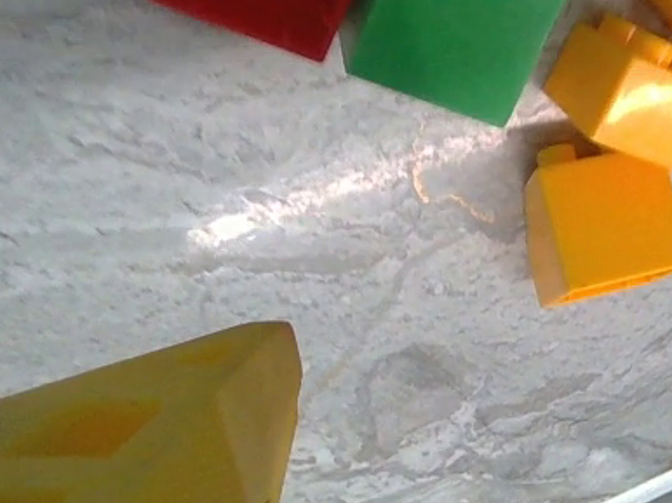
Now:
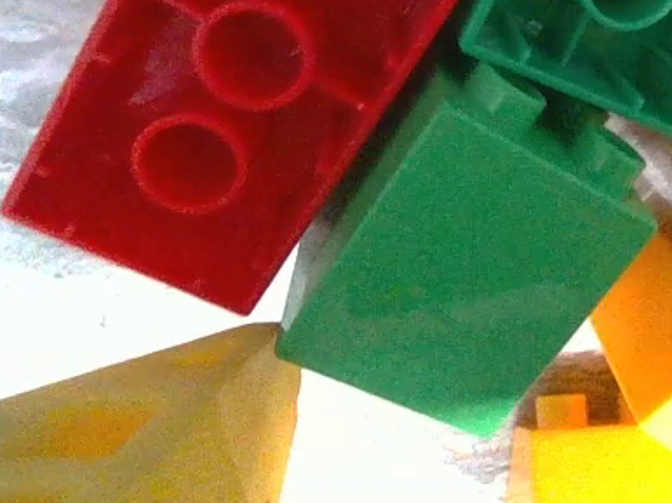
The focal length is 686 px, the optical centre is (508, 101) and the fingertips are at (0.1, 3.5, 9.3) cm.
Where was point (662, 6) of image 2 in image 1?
out of view
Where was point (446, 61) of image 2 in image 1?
out of view
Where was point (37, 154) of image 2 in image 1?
out of view
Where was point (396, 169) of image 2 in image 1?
out of view
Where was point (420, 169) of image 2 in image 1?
out of view
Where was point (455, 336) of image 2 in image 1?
[466, 41]
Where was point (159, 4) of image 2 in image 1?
out of view
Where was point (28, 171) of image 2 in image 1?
out of view
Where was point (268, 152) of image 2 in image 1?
out of view
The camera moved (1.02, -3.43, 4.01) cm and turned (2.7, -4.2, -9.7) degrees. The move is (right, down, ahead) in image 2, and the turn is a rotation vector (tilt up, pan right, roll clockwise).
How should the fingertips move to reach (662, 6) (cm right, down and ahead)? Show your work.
In image 1: out of view, so can't triangulate
Depth by eye ≈ 8.3 cm
Right of the camera = (x - centre x) · depth / focal length = (662 - 508) · 8.3 / 686 = 1.9 cm
Down from the camera = (y - centre y) · depth / focal length = (6 - 101) · 8.3 / 686 = -1.1 cm
Offset = (right, down, depth) - fingertips = (1.9, -1.1, 8.3) - (0.1, 3.5, 9.3) = (1.8, -4.6, -1.0) cm
If I closed now, would that point be between the fingertips? no
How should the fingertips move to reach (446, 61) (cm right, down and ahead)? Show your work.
In image 1: out of view, so can't triangulate
Depth by eye ≈ 8.4 cm
Right of the camera = (x - centre x) · depth / focal length = (446 - 508) · 8.4 / 686 = -0.8 cm
Down from the camera = (y - centre y) · depth / focal length = (61 - 101) · 8.4 / 686 = -0.5 cm
Offset = (right, down, depth) - fingertips = (-0.8, -0.5, 8.4) - (0.1, 3.5, 9.3) = (-0.9, -4.0, -0.9) cm
If I closed now, would that point be between the fingertips? no
